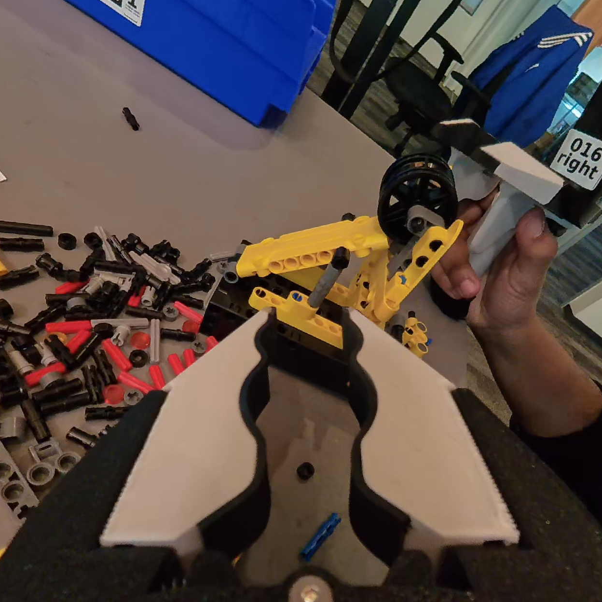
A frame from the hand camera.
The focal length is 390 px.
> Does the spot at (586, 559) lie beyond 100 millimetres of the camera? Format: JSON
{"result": false}
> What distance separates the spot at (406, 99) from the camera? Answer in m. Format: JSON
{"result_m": 1.92}
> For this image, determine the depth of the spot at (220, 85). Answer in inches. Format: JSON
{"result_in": 14}
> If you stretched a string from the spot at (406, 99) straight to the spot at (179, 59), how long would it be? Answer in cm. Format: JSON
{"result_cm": 181}
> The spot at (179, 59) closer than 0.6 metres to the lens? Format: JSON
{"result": true}
